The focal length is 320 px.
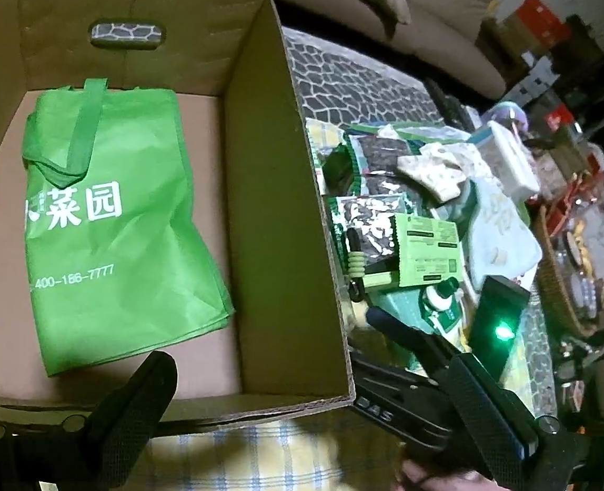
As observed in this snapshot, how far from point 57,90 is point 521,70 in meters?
1.90

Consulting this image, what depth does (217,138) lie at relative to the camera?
13.55 inches

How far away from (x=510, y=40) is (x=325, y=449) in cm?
237.6

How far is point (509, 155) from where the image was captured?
572 mm

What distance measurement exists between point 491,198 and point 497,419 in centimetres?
36.9

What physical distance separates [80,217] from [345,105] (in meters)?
0.43

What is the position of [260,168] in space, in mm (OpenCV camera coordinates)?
(-32, -59, 241)

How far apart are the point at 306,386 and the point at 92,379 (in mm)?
178

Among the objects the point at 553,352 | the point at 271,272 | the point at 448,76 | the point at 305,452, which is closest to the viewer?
the point at 271,272

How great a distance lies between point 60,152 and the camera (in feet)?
0.78

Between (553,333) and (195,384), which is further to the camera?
(553,333)

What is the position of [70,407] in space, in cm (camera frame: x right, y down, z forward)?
(-18.6, 12.5, 18.4)

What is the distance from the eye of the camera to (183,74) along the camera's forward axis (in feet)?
1.05

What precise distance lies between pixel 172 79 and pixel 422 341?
36.9cm

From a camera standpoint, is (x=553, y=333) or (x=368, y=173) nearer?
(x=368, y=173)

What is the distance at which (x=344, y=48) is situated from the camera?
0.60m

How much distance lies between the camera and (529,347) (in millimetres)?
487

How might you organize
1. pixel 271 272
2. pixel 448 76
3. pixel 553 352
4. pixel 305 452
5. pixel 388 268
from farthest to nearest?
pixel 448 76 > pixel 553 352 > pixel 388 268 > pixel 305 452 > pixel 271 272

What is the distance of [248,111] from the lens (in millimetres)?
277

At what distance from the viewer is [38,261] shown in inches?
8.13

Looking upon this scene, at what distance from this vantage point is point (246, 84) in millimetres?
287

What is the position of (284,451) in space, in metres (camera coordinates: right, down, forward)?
(-0.017, 0.184, 0.248)
